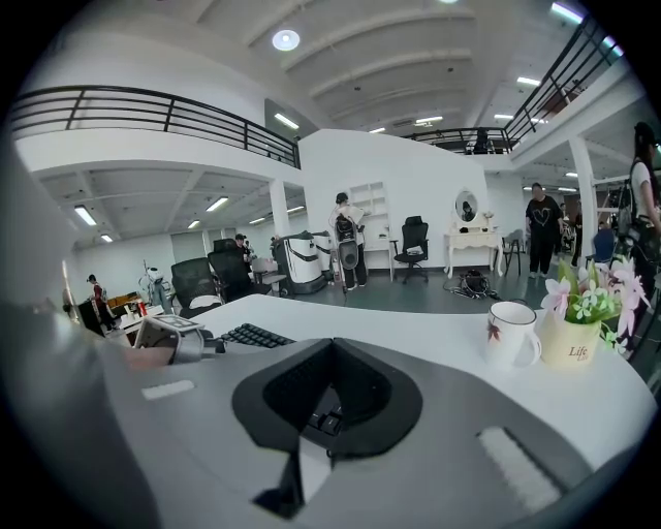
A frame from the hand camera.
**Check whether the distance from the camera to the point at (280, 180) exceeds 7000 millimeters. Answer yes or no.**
no

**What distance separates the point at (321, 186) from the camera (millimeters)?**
~3473 millimeters

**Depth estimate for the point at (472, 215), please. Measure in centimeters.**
~222.4 centimeters

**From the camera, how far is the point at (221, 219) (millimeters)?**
~5048 millimeters

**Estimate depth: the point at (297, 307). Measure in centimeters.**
~55.7 centimeters

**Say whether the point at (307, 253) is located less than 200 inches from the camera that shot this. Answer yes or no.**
yes

